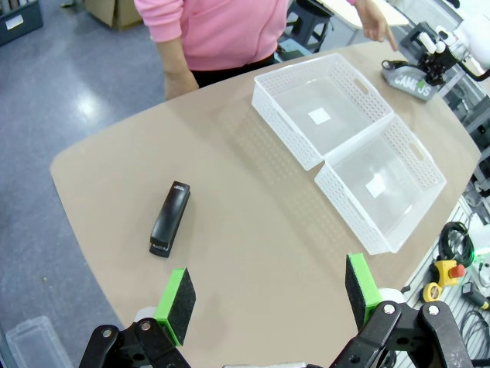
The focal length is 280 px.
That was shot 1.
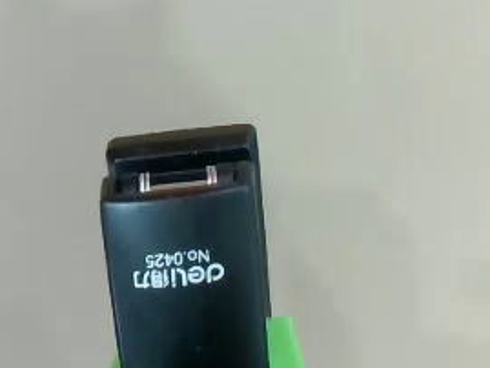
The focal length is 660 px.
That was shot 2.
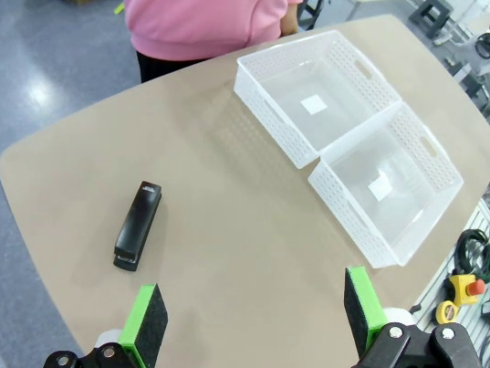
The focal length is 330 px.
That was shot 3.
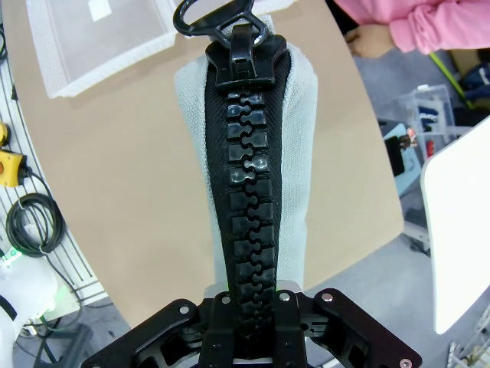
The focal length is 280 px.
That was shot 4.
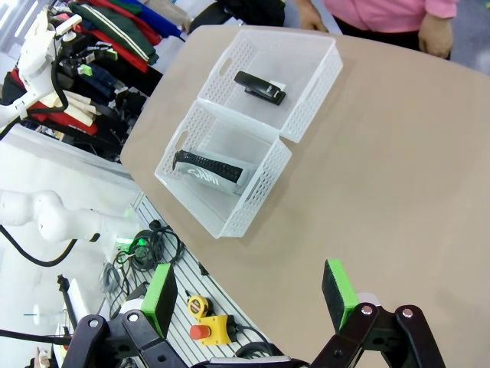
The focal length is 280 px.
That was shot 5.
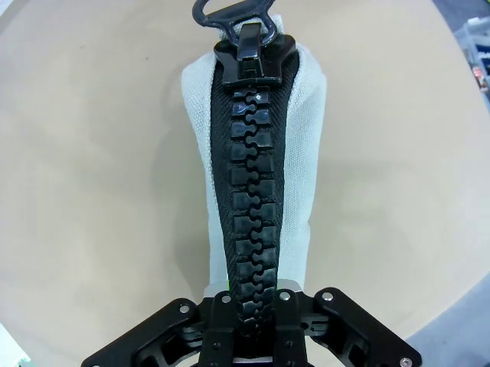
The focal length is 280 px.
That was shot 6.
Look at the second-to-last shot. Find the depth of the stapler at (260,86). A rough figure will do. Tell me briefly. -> 57 cm from the camera.
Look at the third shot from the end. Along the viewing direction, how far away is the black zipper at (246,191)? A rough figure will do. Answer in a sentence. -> The depth is 9 cm.
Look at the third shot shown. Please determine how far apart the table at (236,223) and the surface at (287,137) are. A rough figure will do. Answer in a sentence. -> It comes to 16 cm.
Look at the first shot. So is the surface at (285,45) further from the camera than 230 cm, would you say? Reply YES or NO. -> NO
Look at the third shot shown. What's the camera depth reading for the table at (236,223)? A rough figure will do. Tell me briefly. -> Estimated at 49 cm.
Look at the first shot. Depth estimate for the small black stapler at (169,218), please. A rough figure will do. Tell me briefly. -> Around 40 cm.
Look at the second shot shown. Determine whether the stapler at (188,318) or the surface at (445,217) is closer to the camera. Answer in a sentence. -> The closer one is the stapler at (188,318).
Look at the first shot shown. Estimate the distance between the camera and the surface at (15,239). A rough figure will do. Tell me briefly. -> Depth: 109 cm.
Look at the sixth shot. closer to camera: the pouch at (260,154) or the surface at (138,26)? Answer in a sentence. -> The pouch at (260,154) is nearer.
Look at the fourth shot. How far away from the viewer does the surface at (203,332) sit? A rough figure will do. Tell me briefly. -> Looks like 10 cm.
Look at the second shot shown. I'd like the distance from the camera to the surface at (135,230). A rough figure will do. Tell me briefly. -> 11 cm from the camera.
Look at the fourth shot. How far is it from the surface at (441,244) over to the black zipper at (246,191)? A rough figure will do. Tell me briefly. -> 71 cm
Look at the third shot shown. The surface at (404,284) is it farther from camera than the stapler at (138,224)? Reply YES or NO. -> YES
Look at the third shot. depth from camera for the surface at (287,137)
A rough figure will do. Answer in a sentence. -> Its depth is about 54 cm.
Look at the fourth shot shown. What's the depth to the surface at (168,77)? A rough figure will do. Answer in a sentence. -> Its depth is about 41 cm.
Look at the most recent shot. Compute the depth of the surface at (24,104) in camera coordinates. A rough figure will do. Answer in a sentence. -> The camera is 18 cm from the surface at (24,104).
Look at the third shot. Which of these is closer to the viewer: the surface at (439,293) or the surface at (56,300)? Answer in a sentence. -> The surface at (56,300) is nearer the lens.
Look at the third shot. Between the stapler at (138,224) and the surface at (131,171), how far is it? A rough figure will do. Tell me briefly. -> Estimated: 11 cm.
